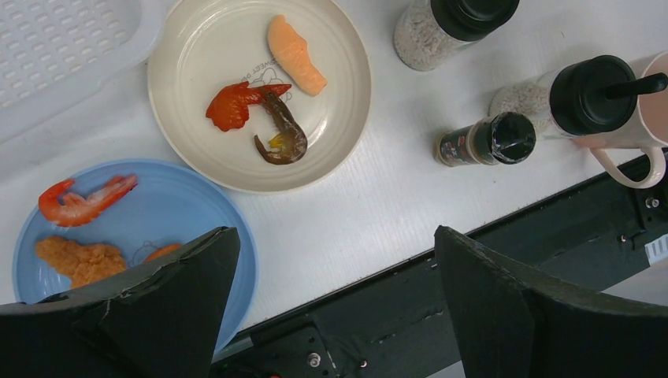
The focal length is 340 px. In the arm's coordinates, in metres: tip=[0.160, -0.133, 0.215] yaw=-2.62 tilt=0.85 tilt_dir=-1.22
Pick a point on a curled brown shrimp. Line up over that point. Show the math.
Curled brown shrimp: at (291, 142)
Spot straight below the gripper: (300, 201)
Offset right in the image ≈ -0.010 m
Offset up in the image ≈ 0.057 m
Image right, in the arm's axes = (cos(yaw), sin(yaw)) = (cos(-2.62), sin(-2.62)) = (-0.867, -0.498)
Image up, in the arm's axes = (-sin(yaw), cos(yaw)) = (0.498, -0.867)
Move = offset right × image right + offset up × image up = -0.010 × (-0.867, -0.498) + 0.057 × (0.498, -0.867) = (0.037, -0.044) m
Target = tip + move = (0.160, -0.133) + (0.037, -0.044) = (0.197, -0.177) m
Length of the move = √(0.037² + (-0.044)²) = 0.057 m
Already lined up (within 0.02 m)? 0.057 ≥ 0.02, so no
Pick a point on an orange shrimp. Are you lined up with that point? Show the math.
Orange shrimp: at (72, 213)
Spot straight below the gripper: (300, 201)
Offset right in the image ≈ -0.196 m
Offset up in the image ≈ -0.006 m
Image right, in the arm's axes = (cos(yaw), sin(yaw)) = (cos(-2.62), sin(-2.62)) = (-0.867, -0.498)
Image up, in the arm's axes = (-sin(yaw), cos(yaw)) = (0.498, -0.867)
Move = offset right × image right + offset up × image up = -0.196 × (-0.867, -0.498) + (-0.006) × (0.498, -0.867) = (0.167, 0.103) m
Target = tip + move = (0.160, -0.133) + (0.167, 0.103) = (0.327, -0.030) m
Length of the move = √(0.167² + 0.103²) = 0.196 m
Lined up (within 0.02 m)? 0.196 ≥ 0.02, so no
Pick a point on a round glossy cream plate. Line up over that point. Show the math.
Round glossy cream plate: at (212, 54)
Spot straight below the gripper: (300, 201)
Offset right in the image ≈ -0.083 m
Offset up in the image ≈ 0.137 m
Image right, in the arm's axes = (cos(yaw), sin(yaw)) = (cos(-2.62), sin(-2.62)) = (-0.867, -0.498)
Image up, in the arm's axes = (-sin(yaw), cos(yaw)) = (0.498, -0.867)
Move = offset right × image right + offset up × image up = -0.083 × (-0.867, -0.498) + 0.137 × (0.498, -0.867) = (0.140, -0.077) m
Target = tip + move = (0.160, -0.133) + (0.140, -0.077) = (0.300, -0.210) m
Length of the move = √(0.140² + (-0.077)²) = 0.160 m
Already lined up (within 0.02 m)? 0.160 ≥ 0.02, so no
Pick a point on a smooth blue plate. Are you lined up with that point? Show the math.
Smooth blue plate: at (177, 206)
Spot straight below the gripper: (300, 201)
Offset right in the image ≈ -0.116 m
Offset up in the image ≈ -0.004 m
Image right, in the arm's axes = (cos(yaw), sin(yaw)) = (cos(-2.62), sin(-2.62)) = (-0.867, -0.498)
Image up, in the arm's axes = (-sin(yaw), cos(yaw)) = (0.498, -0.867)
Move = offset right × image right + offset up × image up = -0.116 × (-0.867, -0.498) + (-0.004) × (0.498, -0.867) = (0.099, 0.061) m
Target = tip + move = (0.160, -0.133) + (0.099, 0.061) = (0.259, -0.072) m
Length of the move = √(0.099² + 0.061²) = 0.116 m
Lined up (within 0.02 m)? 0.116 ≥ 0.02, so no
